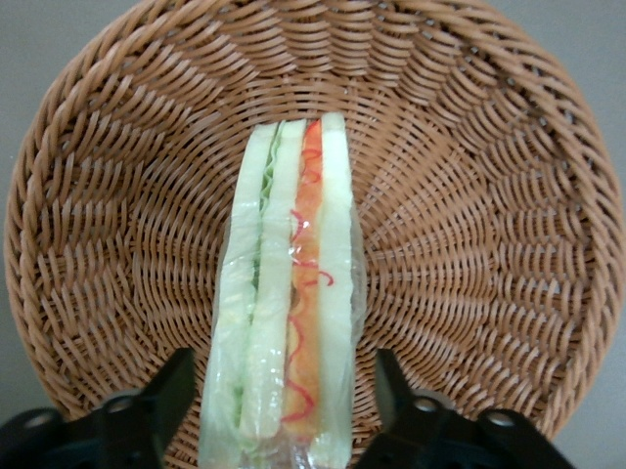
**Question:** How far apart, point to point, are pixel (332, 51) and the basket at (470, 243)? Tell me briefly.
**Answer:** approx 12.7 cm

**Question:** Which one is farther, camera-wise: the sandwich at (289, 293) or pixel (505, 176)? Tell me briefly.
**Answer:** Pixel (505, 176) is farther.

**Question:** What's the camera depth reading for the basket at (470, 243)? Tell me briefly.
**Answer:** 21.4 cm.

**Question:** How far is the sandwich at (289, 293) from pixel (312, 383)? Tell me briefly.
**Answer:** It's about 3.1 cm.

**Question:** How far apart are pixel (553, 172) and pixel (220, 170) in real space, point to point? Tell me briefly.
**Answer:** I get 16.5 cm.

